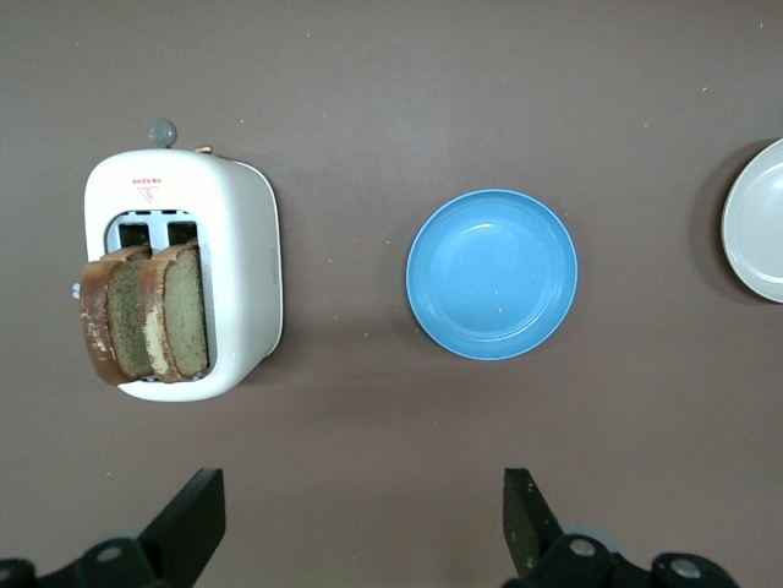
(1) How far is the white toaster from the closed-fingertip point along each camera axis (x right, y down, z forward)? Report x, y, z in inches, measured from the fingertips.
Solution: (-7.3, -5.8, 9.0)
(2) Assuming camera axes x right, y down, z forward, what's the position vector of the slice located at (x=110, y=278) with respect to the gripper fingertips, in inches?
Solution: (-8.0, -3.1, 7.4)
